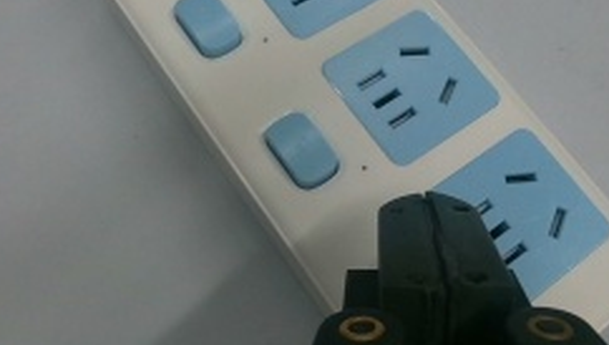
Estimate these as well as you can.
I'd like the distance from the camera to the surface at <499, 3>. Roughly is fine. 183 mm
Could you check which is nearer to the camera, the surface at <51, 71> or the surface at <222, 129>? The surface at <222, 129>
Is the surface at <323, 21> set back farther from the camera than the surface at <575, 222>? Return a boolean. True
